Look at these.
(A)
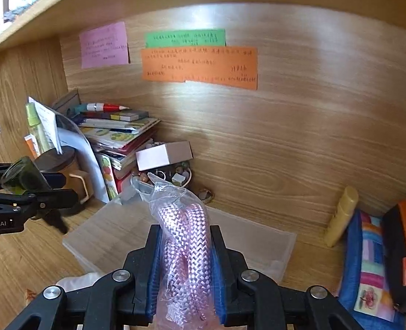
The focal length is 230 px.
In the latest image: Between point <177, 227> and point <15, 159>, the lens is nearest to point <177, 227>.
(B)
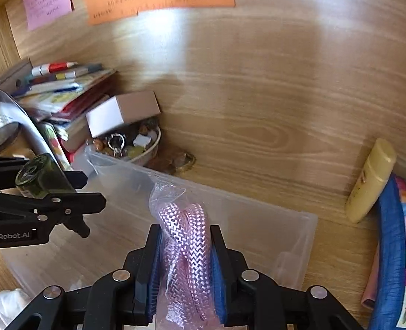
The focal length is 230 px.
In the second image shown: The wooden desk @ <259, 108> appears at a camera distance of 25.3cm.
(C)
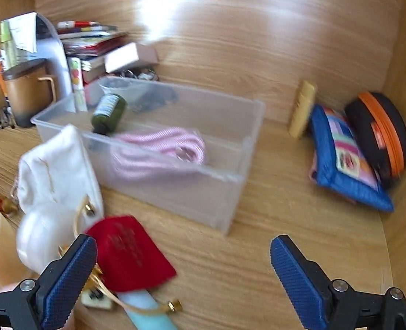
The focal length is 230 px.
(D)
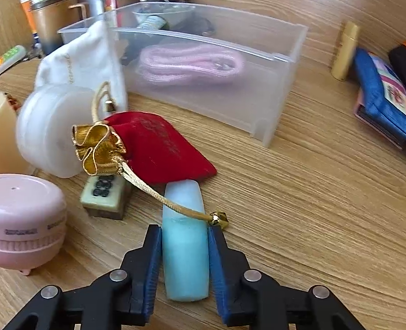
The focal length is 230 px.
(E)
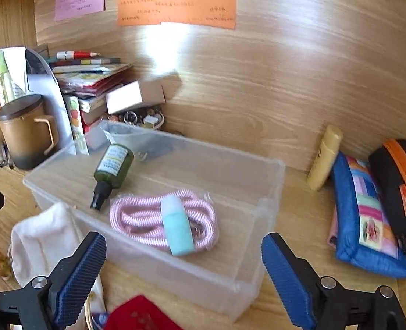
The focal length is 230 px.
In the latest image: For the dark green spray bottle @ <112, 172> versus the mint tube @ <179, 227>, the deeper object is the dark green spray bottle.
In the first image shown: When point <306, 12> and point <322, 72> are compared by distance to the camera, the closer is point <306, 12>.
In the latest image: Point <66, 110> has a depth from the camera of 31.4cm.
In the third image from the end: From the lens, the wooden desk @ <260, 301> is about 16.7cm away.
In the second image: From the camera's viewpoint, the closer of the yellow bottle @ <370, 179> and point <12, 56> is the yellow bottle @ <370, 179>.
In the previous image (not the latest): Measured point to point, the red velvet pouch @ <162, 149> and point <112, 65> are 10.6cm apart.
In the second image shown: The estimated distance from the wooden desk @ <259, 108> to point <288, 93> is 4.1cm.
